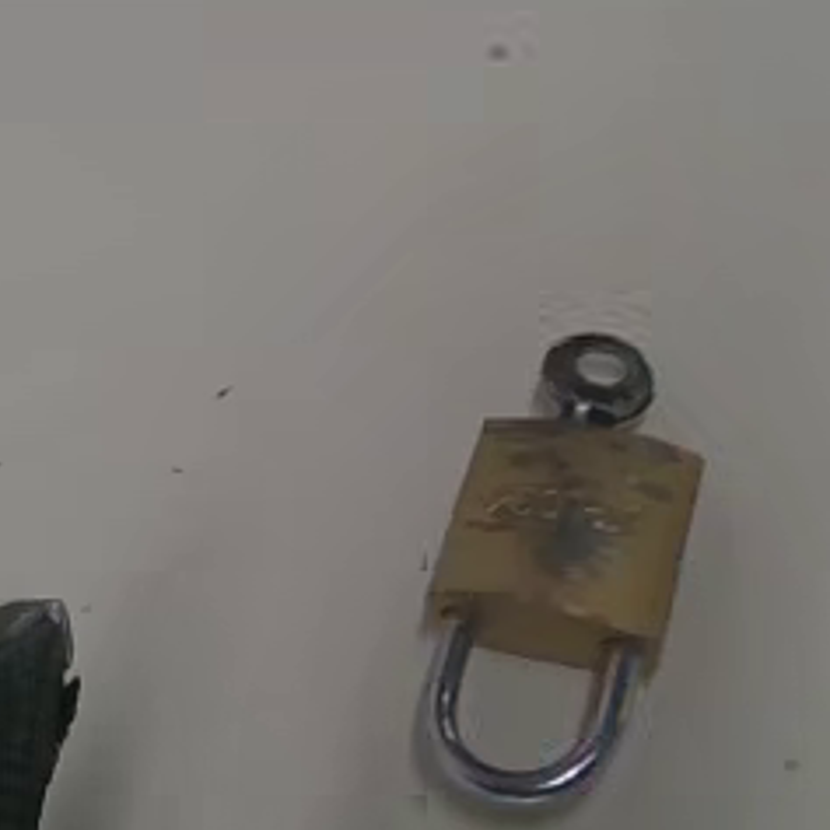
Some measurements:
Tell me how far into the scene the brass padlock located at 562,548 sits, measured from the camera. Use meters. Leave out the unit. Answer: 0.130
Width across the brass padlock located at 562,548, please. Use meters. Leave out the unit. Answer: 0.022
